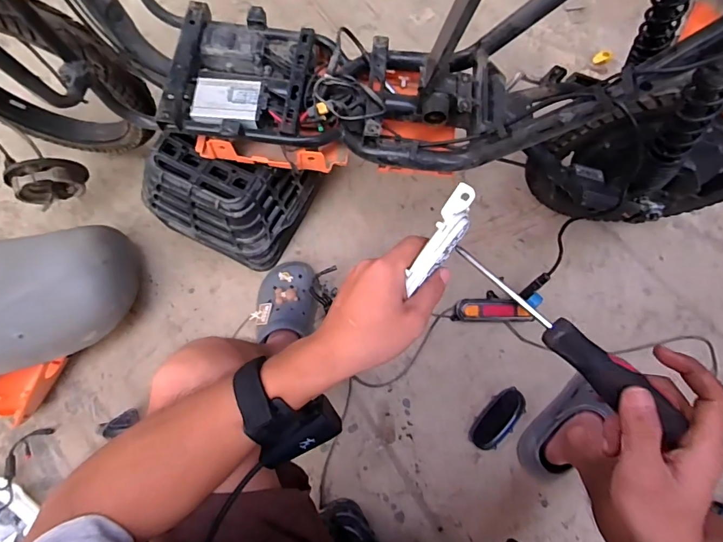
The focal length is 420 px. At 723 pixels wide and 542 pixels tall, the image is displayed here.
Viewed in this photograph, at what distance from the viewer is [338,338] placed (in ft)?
1.02

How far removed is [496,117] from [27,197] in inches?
31.96

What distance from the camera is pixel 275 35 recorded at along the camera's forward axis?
27.08 inches

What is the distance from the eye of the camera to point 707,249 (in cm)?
98.5

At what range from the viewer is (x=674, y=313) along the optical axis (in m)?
0.92

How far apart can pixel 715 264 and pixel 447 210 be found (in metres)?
0.98

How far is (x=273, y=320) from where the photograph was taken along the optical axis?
772 millimetres

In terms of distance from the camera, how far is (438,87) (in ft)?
2.05

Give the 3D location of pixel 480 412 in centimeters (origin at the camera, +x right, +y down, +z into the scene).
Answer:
(22.6, 27.3, 81.8)

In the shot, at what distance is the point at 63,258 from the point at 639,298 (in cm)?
112.4

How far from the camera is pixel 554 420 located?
77.9cm

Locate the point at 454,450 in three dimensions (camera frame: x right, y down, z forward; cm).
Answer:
(17.3, 33.7, 79.7)

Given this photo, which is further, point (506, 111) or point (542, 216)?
point (542, 216)

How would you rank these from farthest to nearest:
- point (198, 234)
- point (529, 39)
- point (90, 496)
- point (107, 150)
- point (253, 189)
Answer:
point (529, 39) → point (107, 150) → point (198, 234) → point (253, 189) → point (90, 496)

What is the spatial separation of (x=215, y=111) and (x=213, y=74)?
11.8 cm

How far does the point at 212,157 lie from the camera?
2.200 feet

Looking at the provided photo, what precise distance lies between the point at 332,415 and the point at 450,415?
20.29 inches

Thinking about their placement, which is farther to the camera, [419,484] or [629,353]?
[629,353]

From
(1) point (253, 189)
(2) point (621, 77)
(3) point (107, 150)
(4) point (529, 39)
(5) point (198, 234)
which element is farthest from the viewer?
(4) point (529, 39)

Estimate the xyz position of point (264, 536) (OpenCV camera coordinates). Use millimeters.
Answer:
(-88, 239, 376)

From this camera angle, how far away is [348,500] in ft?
2.48

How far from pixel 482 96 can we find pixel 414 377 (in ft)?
1.68
